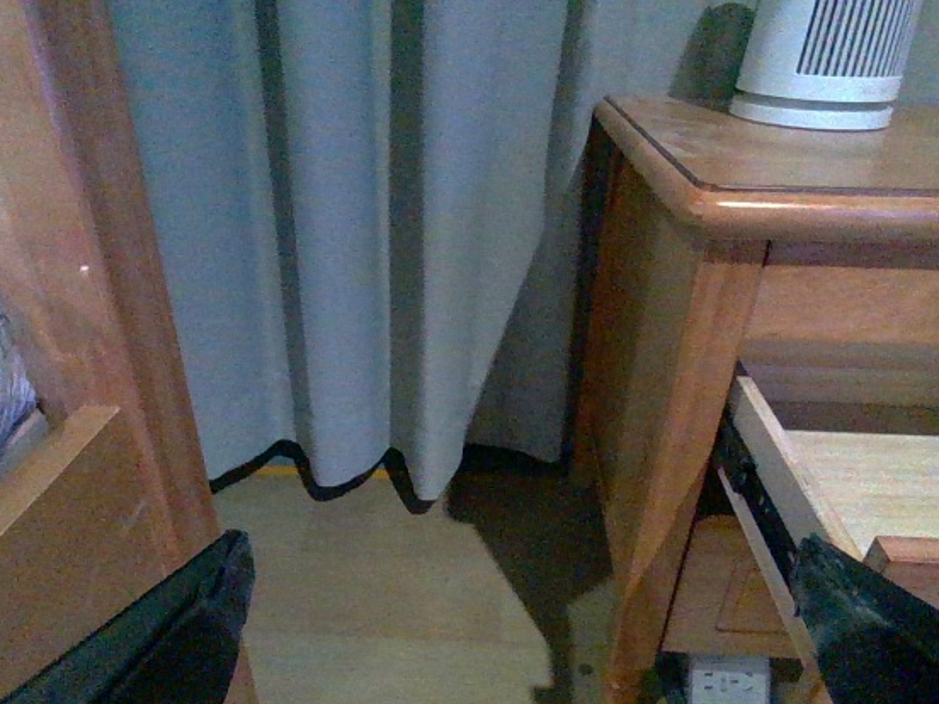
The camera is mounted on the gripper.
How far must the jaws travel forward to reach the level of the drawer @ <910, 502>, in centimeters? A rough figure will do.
About 23 cm
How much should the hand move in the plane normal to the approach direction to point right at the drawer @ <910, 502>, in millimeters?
252 mm right, then 167 mm down
